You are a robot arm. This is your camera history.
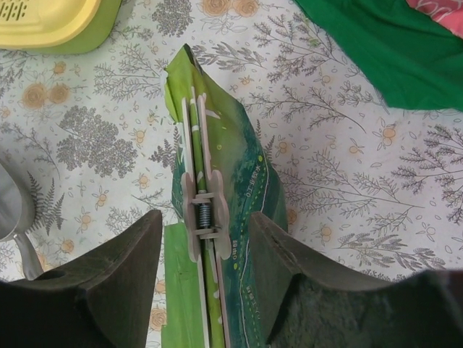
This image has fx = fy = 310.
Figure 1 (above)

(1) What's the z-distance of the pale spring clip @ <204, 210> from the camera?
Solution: The pale spring clip @ <204, 210> appears at a camera distance of 6.9 inches.
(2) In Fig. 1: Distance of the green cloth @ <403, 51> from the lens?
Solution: The green cloth @ <403, 51> sits 14.1 inches from the camera.
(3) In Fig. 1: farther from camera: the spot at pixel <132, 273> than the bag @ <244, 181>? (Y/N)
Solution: N
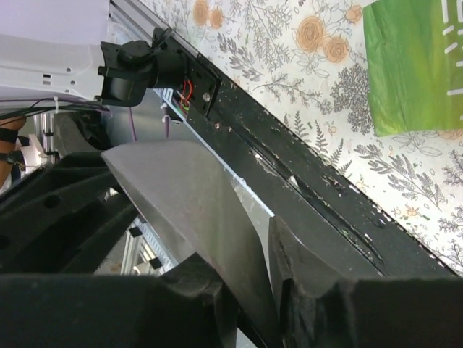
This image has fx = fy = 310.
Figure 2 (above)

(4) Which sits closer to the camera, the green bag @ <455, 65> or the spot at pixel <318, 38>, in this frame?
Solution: Out of the green bag @ <455, 65> and the spot at pixel <318, 38>, closest to the camera is the green bag @ <455, 65>.
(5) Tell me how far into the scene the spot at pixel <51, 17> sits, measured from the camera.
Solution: The camera is separated from the spot at pixel <51, 17> by 26.5 inches.
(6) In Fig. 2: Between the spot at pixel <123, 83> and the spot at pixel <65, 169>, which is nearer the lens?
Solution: Measured from the camera, the closer of the spot at pixel <65, 169> and the spot at pixel <123, 83> is the spot at pixel <65, 169>.
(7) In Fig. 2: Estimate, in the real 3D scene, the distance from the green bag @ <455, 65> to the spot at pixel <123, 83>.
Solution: The Euclidean distance from the green bag @ <455, 65> to the spot at pixel <123, 83> measures 16.1 inches.
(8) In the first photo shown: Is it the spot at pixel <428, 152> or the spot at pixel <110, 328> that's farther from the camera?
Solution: Of the spot at pixel <428, 152> and the spot at pixel <110, 328>, the more distant from the viewpoint is the spot at pixel <428, 152>.
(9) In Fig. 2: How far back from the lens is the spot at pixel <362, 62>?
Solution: From where the picture was taken, the spot at pixel <362, 62> is about 12.9 inches away.
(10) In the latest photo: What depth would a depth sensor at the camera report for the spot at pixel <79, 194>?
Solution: The depth of the spot at pixel <79, 194> is 8.1 inches.
